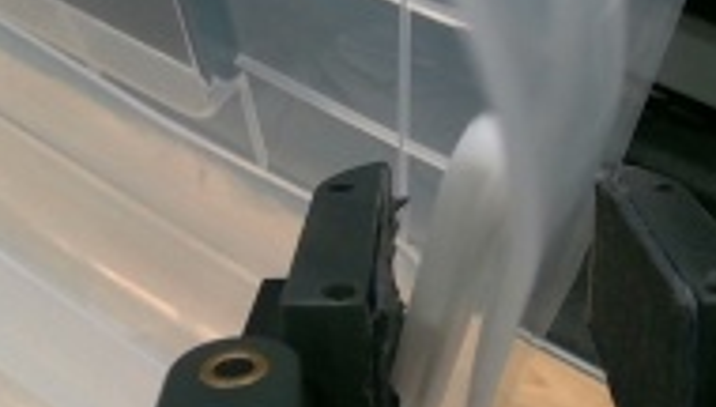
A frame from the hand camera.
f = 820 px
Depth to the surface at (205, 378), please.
Maybe 7.1 cm.

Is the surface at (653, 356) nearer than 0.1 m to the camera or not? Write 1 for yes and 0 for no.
1

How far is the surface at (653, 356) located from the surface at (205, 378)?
They're about 4.4 cm apart.

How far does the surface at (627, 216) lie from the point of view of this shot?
Approximately 8.9 cm.

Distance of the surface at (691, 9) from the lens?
Somewhere near 156.6 cm.

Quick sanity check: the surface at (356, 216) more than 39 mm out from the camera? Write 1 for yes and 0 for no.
1

